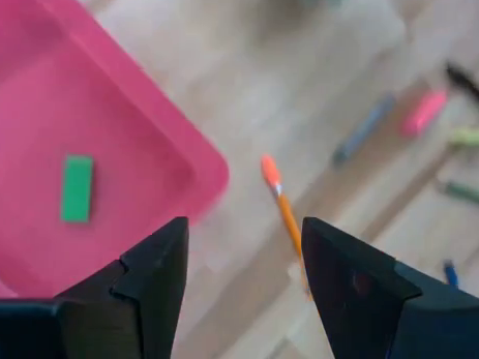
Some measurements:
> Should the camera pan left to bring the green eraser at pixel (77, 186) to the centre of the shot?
yes
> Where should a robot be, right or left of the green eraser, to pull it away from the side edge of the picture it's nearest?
right
